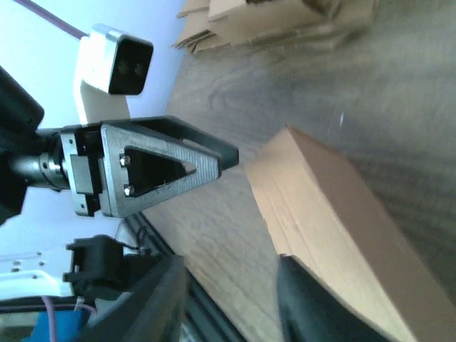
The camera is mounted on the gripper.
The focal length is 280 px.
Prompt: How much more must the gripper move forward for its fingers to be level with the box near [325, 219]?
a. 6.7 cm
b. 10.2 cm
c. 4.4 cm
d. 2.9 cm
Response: a

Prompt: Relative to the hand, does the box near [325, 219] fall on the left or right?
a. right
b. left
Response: a

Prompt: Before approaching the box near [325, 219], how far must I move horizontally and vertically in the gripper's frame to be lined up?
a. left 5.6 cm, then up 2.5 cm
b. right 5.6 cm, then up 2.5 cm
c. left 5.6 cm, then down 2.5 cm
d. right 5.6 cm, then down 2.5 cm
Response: d

